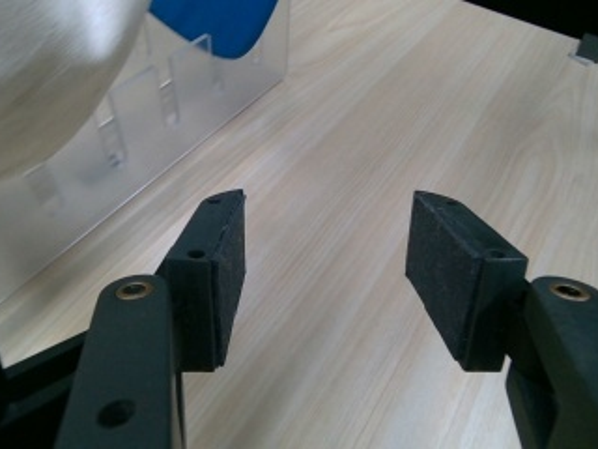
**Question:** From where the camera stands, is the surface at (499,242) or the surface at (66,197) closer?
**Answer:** the surface at (499,242)

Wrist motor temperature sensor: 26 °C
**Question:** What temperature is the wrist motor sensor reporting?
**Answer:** The wrist motor sensor reports 26 °C.

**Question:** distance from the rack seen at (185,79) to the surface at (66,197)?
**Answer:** 8.7 cm

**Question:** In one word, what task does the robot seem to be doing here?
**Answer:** Reaching

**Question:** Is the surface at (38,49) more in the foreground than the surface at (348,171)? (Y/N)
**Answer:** Y

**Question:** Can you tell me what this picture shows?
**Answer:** Two black gripper fingers are held open above a light wood-grain surface, with a clear plastic rack, a shiny silvery object and something blue at the upper left.

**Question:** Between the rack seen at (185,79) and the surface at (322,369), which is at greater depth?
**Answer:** the rack seen at (185,79)

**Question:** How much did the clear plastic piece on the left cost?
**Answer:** I can't tell its price from a photo.

